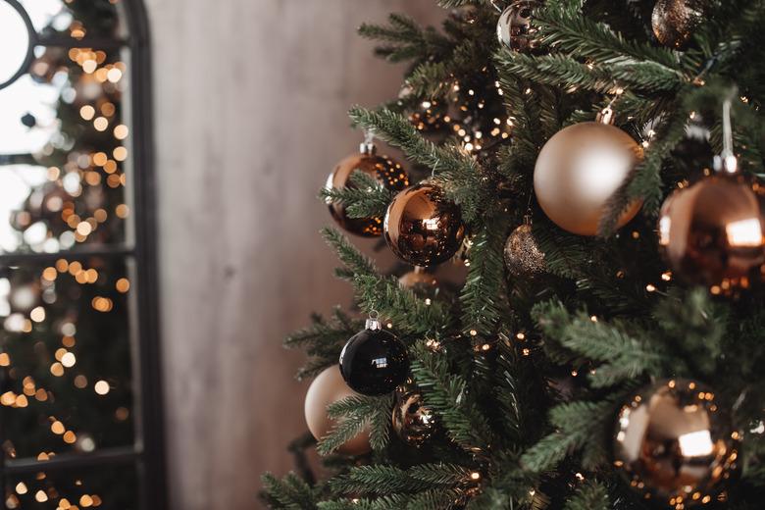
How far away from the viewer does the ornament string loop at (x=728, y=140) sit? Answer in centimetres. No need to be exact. 63 cm
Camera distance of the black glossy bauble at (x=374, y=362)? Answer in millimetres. 792 mm
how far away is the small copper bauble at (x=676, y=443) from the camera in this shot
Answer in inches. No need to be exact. 25 in
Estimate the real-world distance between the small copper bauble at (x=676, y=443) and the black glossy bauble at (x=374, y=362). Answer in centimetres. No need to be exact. 26 cm
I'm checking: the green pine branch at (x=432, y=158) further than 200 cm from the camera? Nope
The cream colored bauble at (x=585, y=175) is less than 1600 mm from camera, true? Yep
